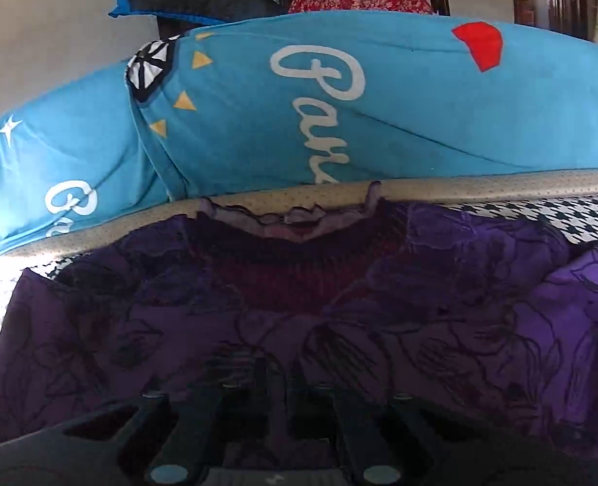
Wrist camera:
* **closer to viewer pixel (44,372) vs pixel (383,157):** pixel (44,372)
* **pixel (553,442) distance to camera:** 13.7 centimetres
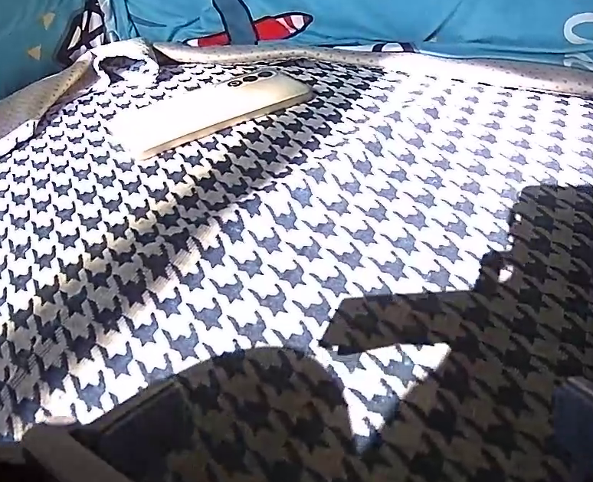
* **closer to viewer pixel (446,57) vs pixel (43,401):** pixel (43,401)
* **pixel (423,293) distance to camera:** 27.5 centimetres
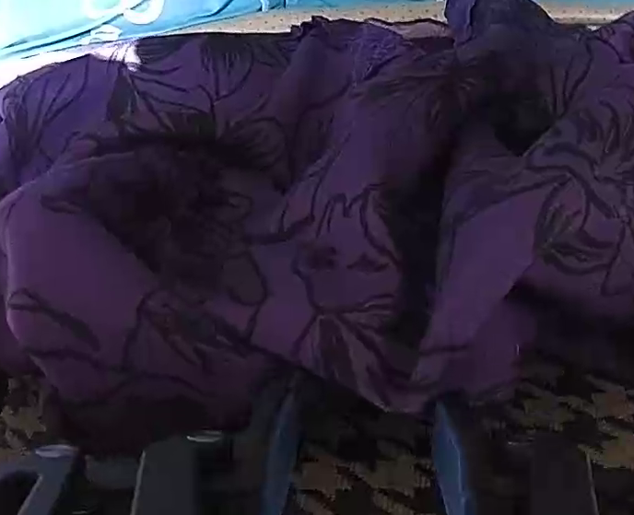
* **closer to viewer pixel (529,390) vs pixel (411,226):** pixel (411,226)
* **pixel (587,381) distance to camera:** 22.4 centimetres
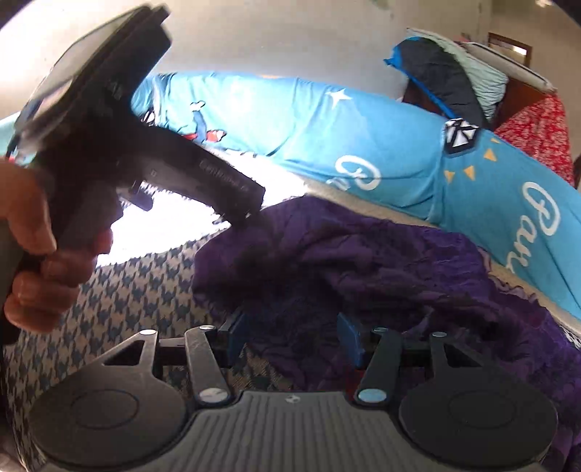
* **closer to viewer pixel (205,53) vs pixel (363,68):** pixel (205,53)
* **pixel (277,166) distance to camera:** 44.2 centimetres
